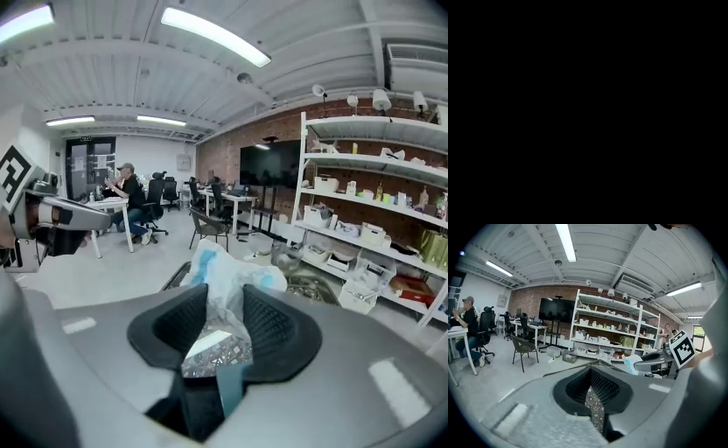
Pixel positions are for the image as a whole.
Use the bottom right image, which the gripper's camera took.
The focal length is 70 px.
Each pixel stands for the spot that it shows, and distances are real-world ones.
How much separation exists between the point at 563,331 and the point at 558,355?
945mm

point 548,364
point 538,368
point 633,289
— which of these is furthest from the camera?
point 633,289

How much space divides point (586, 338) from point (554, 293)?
2.147 m

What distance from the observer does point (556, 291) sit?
2.155m

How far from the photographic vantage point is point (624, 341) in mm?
1827

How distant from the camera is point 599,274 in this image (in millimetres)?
1793

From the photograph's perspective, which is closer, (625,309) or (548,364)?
(548,364)

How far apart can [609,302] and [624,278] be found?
0.904m

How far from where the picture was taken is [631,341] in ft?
5.938

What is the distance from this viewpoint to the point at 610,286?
208.7 centimetres

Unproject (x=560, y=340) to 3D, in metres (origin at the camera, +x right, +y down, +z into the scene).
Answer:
(-1.097, 0.227, 2.378)

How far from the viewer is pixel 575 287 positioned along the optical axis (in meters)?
2.159

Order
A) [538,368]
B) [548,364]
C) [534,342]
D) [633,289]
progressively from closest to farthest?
1. [538,368]
2. [548,364]
3. [633,289]
4. [534,342]

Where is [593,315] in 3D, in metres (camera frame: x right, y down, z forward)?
(0.160, -0.661, 2.193)

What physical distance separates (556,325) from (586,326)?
1278 millimetres

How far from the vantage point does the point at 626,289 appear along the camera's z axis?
6.211 ft

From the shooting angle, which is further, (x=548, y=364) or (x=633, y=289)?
(x=633, y=289)

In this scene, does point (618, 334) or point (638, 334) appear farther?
point (618, 334)

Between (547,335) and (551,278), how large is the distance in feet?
7.980

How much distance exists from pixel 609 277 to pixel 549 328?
288.7 cm

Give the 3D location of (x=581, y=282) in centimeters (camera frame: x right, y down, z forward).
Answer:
(-27.6, -189.8, 205.0)

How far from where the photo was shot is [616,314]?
2270 mm

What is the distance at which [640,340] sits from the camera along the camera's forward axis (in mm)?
2395
